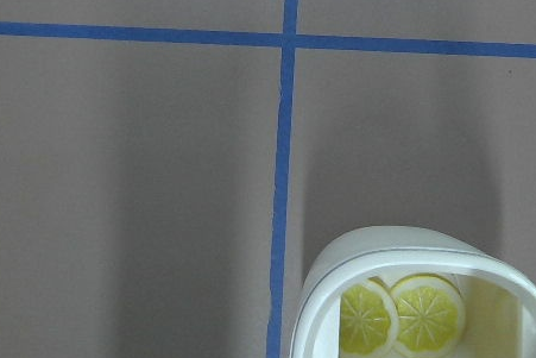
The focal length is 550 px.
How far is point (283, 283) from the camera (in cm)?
40.3
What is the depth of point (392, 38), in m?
0.411
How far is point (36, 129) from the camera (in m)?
0.411
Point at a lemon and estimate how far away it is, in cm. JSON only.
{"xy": [428, 303], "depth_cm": 39.0}
